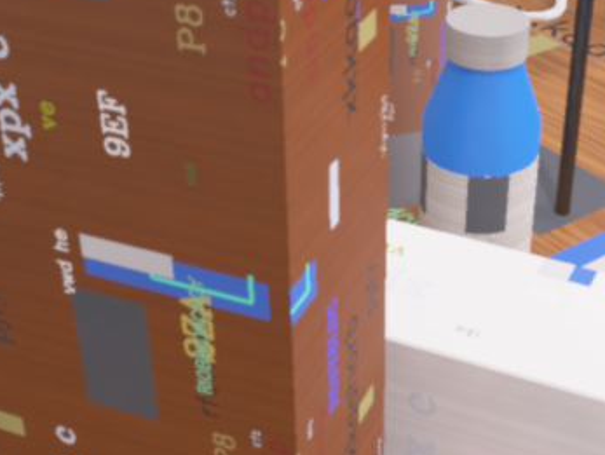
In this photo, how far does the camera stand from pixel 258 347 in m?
0.267

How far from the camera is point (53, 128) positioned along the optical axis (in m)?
0.259

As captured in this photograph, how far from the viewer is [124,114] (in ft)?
0.815

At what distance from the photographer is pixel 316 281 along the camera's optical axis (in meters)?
0.267

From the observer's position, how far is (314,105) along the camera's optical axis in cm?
24.4

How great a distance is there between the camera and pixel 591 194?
1.856 ft

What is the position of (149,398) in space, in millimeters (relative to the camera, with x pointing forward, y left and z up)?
(292, 37, -42)

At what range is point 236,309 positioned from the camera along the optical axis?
264mm

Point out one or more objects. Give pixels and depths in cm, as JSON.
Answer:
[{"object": "bottle", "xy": [482, 131], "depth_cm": 42.2}, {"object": "box", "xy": [525, 405], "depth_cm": 33.9}]

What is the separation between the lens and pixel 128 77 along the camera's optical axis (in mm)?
243
